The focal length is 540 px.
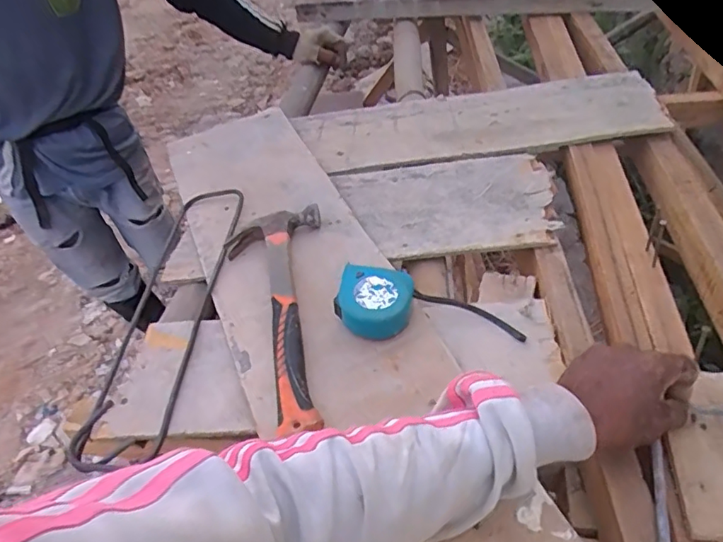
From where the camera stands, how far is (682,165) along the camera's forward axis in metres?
0.795

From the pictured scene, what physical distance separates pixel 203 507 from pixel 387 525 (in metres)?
0.126

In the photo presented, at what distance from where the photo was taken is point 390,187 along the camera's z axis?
0.804 meters

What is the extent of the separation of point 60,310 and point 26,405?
454mm

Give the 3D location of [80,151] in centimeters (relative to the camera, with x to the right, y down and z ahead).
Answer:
(-63.8, -27.0, 123.6)

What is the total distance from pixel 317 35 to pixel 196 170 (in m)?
0.534

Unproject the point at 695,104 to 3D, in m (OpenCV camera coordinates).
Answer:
(0.633, -0.315, 1.031)

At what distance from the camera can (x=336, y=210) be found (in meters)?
0.751

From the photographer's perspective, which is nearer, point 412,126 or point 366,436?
point 366,436

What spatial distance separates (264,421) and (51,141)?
0.989m

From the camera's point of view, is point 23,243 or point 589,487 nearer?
point 589,487

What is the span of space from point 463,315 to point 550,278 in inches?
4.70

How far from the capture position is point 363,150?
2.983 ft

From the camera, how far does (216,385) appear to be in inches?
22.45

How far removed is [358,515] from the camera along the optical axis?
345 millimetres

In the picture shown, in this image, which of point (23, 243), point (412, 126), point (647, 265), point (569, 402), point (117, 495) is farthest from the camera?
point (23, 243)

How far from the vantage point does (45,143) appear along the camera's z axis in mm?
1183

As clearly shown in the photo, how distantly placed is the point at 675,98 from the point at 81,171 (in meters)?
1.267

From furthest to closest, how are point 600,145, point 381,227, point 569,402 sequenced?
point 600,145 → point 381,227 → point 569,402

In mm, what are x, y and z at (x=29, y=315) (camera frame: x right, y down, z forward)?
(-1316, 175, 2159)

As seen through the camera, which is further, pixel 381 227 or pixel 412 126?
pixel 412 126

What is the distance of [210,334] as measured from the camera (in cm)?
62.6

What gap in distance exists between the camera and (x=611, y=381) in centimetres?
42.4
